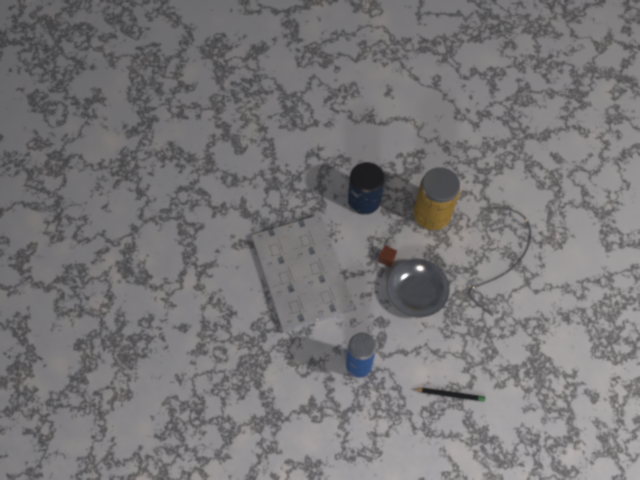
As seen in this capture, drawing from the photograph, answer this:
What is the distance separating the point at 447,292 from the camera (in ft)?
5.39

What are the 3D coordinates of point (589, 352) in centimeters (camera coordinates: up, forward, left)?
(-23.0, 161.8, -55.2)

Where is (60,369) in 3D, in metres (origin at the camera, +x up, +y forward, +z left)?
(-0.261, 1.593, 0.523)

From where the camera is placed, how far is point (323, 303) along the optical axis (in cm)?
164.2

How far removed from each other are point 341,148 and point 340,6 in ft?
1.38

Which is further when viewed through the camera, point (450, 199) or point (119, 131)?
point (119, 131)

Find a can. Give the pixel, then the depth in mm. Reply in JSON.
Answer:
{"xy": [360, 354], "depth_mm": 1473}

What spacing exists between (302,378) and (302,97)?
0.68 metres

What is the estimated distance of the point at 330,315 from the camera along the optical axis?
1.63 meters

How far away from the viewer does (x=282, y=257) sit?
168.6 cm

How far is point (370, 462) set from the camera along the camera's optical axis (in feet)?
4.99

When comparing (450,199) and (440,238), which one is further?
(440,238)

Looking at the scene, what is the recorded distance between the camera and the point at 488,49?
1947 millimetres

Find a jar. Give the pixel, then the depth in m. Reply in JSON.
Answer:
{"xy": [436, 198], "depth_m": 1.609}

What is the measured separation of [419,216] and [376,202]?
9.7 centimetres

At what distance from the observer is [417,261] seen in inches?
65.93

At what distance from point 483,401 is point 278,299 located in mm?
462

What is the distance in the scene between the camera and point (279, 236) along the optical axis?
1707mm

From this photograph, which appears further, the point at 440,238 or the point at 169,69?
the point at 169,69
